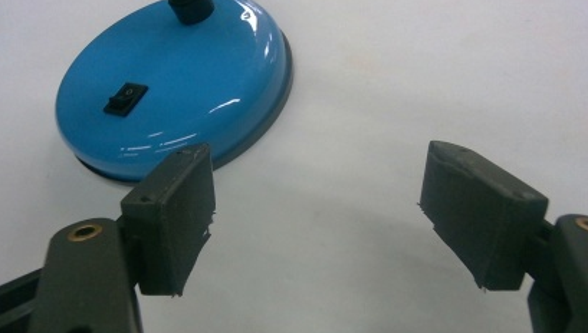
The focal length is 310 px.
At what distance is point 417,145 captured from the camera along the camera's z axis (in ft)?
0.488

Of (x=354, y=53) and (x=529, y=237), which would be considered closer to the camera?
(x=529, y=237)

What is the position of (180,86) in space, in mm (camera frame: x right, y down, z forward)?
(-59, -41, 162)

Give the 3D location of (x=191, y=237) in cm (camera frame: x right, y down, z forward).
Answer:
(-2.7, 1.9, 8.2)

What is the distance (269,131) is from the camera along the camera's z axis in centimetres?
16.8

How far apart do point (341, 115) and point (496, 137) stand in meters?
0.074

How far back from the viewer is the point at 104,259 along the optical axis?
0.194 ft

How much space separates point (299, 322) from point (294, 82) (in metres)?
0.128

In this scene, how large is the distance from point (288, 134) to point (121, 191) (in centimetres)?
9.3

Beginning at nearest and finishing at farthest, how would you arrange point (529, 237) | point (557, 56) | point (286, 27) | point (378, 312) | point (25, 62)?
point (529, 237) → point (378, 312) → point (557, 56) → point (286, 27) → point (25, 62)

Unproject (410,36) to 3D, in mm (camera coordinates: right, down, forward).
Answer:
(71, -79, 188)

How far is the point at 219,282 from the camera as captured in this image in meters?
0.130

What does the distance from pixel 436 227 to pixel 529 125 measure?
3.69 inches

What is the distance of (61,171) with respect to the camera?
0.179 metres

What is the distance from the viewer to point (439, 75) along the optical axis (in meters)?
0.169

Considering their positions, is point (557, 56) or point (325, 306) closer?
point (325, 306)

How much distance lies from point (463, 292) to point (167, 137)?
0.140m

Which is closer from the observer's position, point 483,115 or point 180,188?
point 180,188

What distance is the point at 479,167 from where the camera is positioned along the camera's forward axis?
0.261ft

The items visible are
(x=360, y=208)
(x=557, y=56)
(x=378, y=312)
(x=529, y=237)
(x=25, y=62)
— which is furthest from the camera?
(x=25, y=62)

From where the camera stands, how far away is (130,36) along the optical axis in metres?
0.193

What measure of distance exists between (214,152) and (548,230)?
0.427 feet

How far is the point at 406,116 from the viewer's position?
15.8 centimetres
